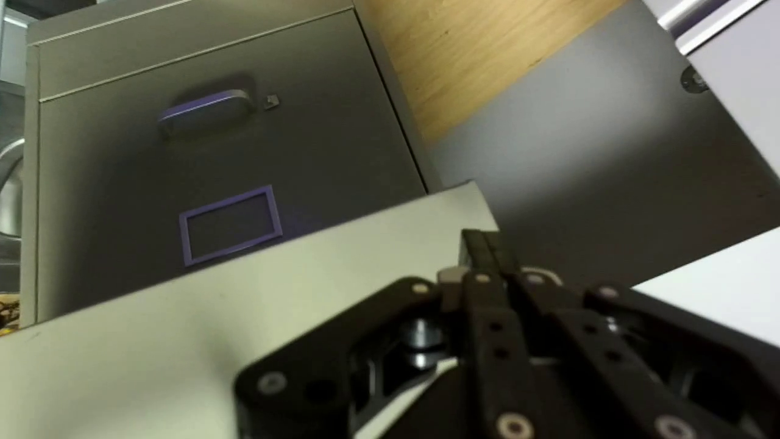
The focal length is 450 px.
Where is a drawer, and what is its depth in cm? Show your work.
Position in the image: (125, 175)
Opposite edges: (38, 213), (388, 98)
Size in the image = √((388 - 38)² + (213 - 98)²) = 368 px
Actual size ≈ 36.2 cm
Distance from the camera = focal length × actual size / size in the image = 450 × 36.2 / 368 = 44.3 cm
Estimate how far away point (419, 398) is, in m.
0.086
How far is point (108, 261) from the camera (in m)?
0.416
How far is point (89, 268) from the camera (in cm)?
41.6
